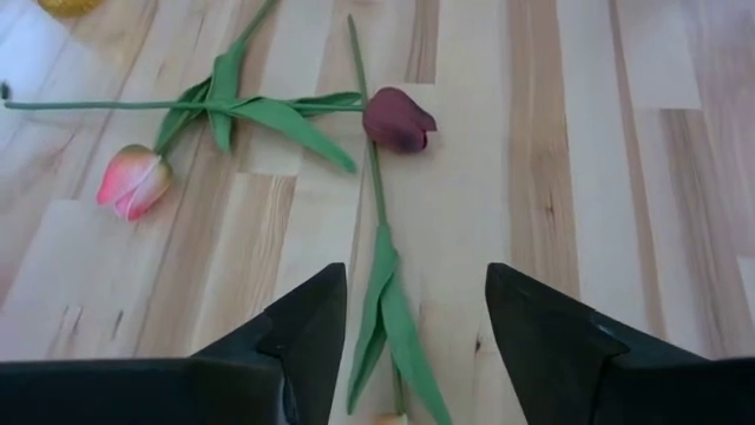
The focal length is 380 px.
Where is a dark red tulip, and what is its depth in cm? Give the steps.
Position in the image: (396, 122)
Endpoints: (370, 102), (426, 145)
Span in pixels = sqrt((426 - 370)^2 + (145 - 102)^2) = 71 px
True span ≈ 4.5 cm
Distance from the camera = focal length * true span / span in pixels = 380 * 4.5 / 71 = 24.1 cm
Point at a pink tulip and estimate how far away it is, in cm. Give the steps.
Position in the image: (137, 172)
Endpoints: (116, 212), (153, 151)
Span in pixels = sqrt((153 - 116)^2 + (212 - 151)^2) = 71 px
True span ≈ 4.4 cm
Distance from the camera = focal length * true span / span in pixels = 380 * 4.4 / 71 = 23.5 cm
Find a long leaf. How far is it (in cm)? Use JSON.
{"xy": [268, 111], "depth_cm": 26.0}
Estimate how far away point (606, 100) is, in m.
0.259
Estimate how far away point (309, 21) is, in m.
0.309
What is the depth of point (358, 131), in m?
0.267
